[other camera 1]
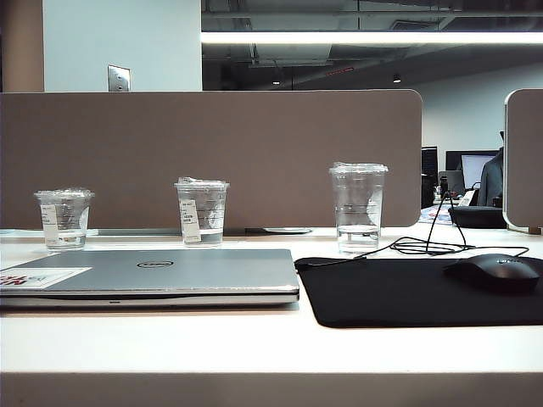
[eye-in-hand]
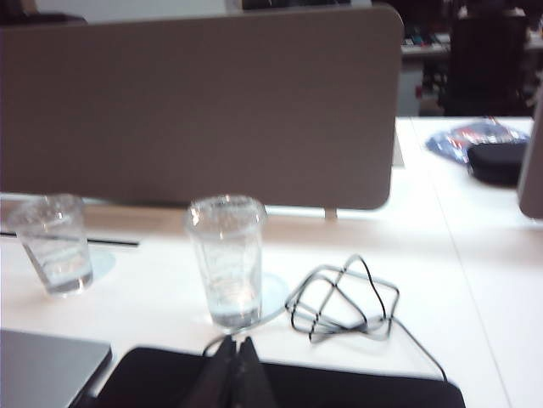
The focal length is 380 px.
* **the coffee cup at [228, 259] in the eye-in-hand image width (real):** 7.3cm
